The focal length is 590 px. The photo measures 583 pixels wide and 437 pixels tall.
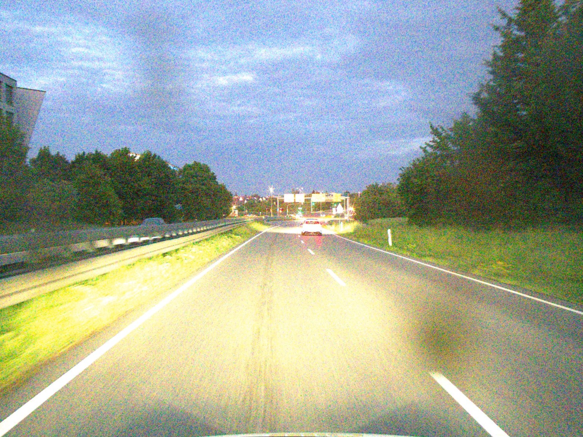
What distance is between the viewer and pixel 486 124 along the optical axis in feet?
133

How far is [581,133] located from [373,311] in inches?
789

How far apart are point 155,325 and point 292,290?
15.1 ft

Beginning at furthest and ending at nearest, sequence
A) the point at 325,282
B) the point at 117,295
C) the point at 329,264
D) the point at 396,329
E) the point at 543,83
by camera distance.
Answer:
the point at 543,83, the point at 329,264, the point at 325,282, the point at 117,295, the point at 396,329

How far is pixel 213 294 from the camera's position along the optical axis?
11.6m

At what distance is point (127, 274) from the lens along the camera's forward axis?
10.9 metres

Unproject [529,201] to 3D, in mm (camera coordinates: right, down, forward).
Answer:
(13508, -905, 33563)

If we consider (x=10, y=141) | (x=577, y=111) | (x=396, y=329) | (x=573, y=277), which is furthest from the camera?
(x=10, y=141)

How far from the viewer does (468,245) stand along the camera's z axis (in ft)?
81.9

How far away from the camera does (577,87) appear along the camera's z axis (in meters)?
25.3

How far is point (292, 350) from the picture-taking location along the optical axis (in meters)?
6.82

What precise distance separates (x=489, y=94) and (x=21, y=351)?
35.9 m

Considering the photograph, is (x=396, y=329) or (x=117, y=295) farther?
(x=117, y=295)

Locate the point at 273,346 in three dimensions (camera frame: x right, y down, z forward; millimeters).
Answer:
(-216, 1433, 6896)

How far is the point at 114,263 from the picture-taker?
11.1 m

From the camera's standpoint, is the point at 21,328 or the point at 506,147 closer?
the point at 21,328

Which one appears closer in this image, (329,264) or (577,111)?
(329,264)

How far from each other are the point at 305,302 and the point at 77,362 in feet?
17.0

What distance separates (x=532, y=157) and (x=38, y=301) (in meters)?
32.9

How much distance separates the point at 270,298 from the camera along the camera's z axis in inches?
438

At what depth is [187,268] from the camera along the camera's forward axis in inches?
599

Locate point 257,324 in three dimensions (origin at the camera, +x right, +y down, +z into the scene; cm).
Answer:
(-48, 144, 835)

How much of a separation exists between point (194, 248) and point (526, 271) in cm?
1021
